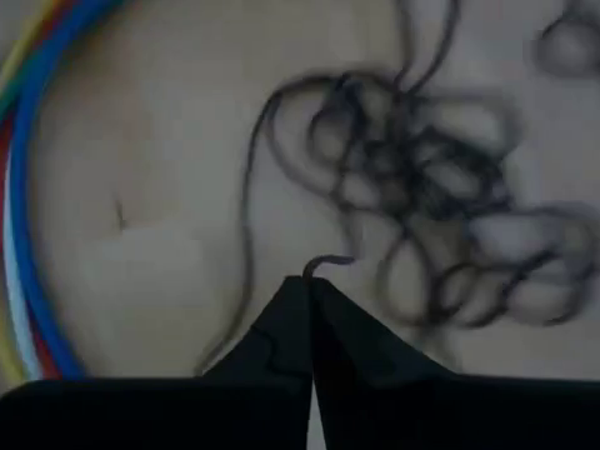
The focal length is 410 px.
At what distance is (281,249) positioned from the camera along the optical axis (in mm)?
145

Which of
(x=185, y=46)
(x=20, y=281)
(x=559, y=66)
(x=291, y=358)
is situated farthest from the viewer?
(x=559, y=66)

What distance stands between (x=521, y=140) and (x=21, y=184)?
0.182m

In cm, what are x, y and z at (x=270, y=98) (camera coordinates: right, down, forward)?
(-1.1, -4.7, 14.9)

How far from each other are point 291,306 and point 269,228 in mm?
65

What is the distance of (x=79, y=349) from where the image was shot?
0.133 meters

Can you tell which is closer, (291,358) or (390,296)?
(291,358)

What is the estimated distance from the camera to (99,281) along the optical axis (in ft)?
0.444

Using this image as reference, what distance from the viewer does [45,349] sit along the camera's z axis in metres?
0.127

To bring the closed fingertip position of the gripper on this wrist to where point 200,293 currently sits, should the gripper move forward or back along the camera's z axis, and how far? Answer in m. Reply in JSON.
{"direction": "forward", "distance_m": 0.031}

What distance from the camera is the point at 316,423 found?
142mm

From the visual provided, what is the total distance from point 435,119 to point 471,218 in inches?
1.54

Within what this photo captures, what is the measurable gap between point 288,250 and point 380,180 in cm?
4.3

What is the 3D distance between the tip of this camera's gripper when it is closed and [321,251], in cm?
3.9

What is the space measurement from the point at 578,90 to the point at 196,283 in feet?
0.538

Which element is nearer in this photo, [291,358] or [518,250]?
[291,358]

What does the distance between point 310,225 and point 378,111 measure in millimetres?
50

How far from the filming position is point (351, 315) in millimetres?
79

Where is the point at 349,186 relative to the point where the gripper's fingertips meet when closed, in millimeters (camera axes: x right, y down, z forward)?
(17, -33, 41)

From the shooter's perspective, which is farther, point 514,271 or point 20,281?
point 514,271

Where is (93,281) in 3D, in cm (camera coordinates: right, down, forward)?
(-7.2, 2.0, 13.5)

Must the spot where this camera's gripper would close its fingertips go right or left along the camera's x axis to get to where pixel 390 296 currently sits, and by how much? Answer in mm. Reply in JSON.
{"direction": "right", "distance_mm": 31}

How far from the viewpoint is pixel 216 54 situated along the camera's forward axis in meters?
0.148

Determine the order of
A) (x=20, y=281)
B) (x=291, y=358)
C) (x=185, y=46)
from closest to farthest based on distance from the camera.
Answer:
(x=291, y=358), (x=20, y=281), (x=185, y=46)

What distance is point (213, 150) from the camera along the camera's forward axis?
14.5 centimetres

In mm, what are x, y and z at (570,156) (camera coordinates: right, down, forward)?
(103, -26, 164)

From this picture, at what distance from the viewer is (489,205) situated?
0.156m
